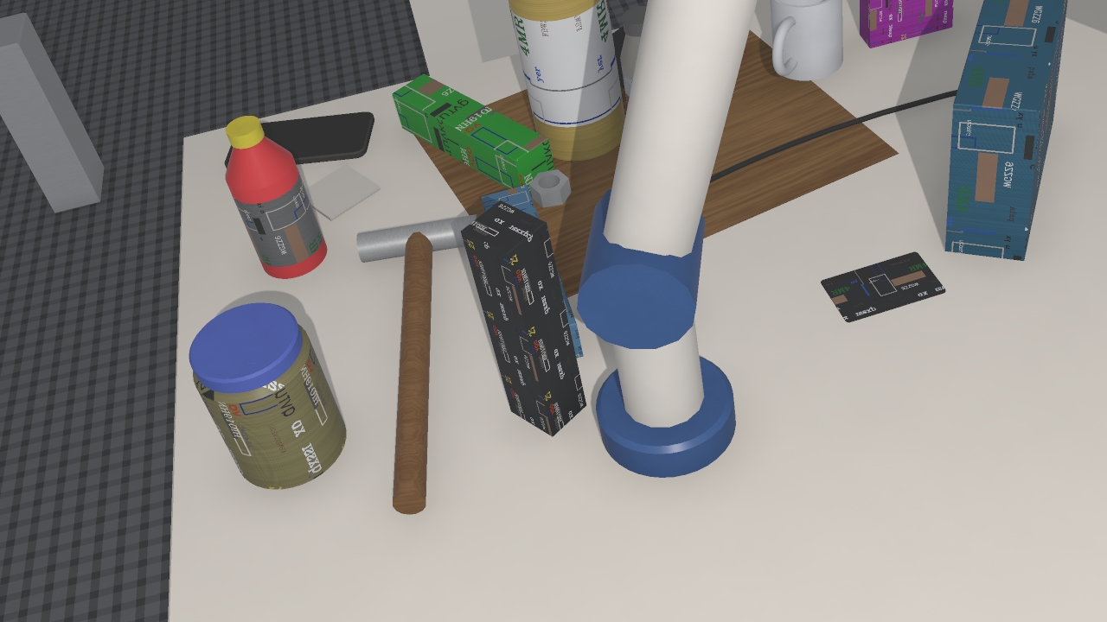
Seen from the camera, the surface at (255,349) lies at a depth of 942 millimeters.
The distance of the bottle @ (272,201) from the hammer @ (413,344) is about 192 millimeters.
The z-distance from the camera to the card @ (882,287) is 1058 millimeters.
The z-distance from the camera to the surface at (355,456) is 1021 millimeters.
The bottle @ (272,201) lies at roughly 1133 millimeters from the camera.
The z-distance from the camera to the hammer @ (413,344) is 1064 millimeters.
